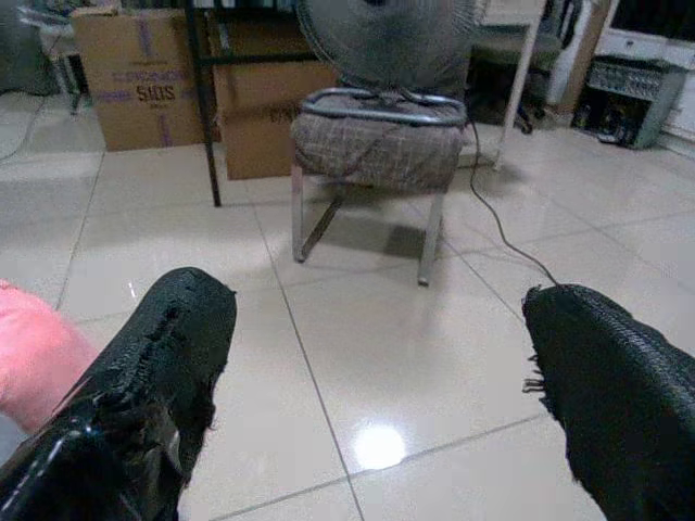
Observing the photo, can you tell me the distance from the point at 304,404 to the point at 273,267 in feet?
1.498

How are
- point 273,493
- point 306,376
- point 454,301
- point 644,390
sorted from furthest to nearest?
point 454,301, point 306,376, point 273,493, point 644,390

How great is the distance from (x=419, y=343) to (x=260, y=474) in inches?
17.38

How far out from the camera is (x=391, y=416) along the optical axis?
0.865 meters

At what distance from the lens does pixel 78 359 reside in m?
0.670

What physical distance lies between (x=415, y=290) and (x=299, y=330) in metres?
0.330

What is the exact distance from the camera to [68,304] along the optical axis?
1101mm

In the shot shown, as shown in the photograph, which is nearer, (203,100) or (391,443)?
(391,443)

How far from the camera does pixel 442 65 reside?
103.3 cm

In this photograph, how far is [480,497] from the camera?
29.33 inches

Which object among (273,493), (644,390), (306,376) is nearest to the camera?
(644,390)

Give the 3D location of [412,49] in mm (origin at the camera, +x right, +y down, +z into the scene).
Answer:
(148, -472, 1001)

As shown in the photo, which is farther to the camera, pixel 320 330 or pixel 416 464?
pixel 320 330

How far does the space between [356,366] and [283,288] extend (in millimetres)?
318

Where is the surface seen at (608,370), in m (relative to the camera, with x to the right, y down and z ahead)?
(0.042, 0.018, 0.072)

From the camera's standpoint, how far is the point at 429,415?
2.846 ft

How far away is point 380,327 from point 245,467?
0.429 metres

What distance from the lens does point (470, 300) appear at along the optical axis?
1.139m

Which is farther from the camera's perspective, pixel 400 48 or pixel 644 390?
pixel 400 48

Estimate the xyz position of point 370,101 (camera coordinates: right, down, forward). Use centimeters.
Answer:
(6.3, -41.2, 116.8)

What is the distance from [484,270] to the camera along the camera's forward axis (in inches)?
49.03

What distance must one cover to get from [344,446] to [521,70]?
4.657 ft

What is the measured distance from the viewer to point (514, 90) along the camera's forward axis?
1.616 metres
